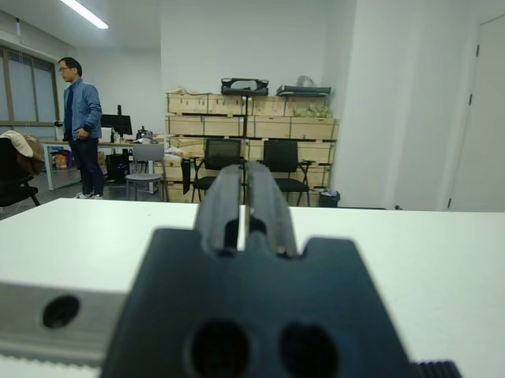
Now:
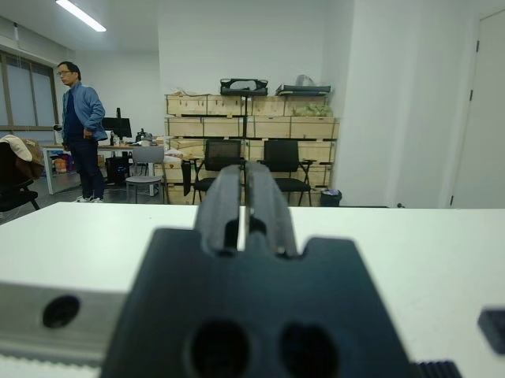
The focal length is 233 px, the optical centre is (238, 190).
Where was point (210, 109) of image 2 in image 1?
[210, 108]
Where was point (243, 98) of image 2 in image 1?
[244, 98]
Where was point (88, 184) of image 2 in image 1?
[88, 181]
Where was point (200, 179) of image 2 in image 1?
[199, 177]
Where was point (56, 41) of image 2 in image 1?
[58, 37]
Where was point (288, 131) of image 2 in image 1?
[288, 131]
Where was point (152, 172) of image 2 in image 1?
[152, 169]
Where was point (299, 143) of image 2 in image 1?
[299, 144]
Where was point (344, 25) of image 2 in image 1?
[345, 27]
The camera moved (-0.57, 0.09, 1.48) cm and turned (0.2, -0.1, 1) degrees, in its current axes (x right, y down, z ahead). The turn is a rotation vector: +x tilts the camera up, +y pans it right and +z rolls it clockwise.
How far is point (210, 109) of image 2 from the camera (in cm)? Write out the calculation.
Match in image 1: (210, 108)
Lens distortion: small
Corrected for the turn = (210, 108) rotated by (-0.2, 0.1, -1) degrees = (209, 109)
Disparity in x = 209 − 210 = -1 px, too small to triangulate
Depth ≈ 278.2 cm
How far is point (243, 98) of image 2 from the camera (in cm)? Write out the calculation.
Match in image 1: (244, 98)
Lens distortion: small
Corrected for the turn = (244, 98) rotated by (-0.2, 0.1, -1) degrees = (243, 99)
Disparity in y = 99 − 98 = 1 px, too small to triangulate
Depth ≈ 273.9 cm
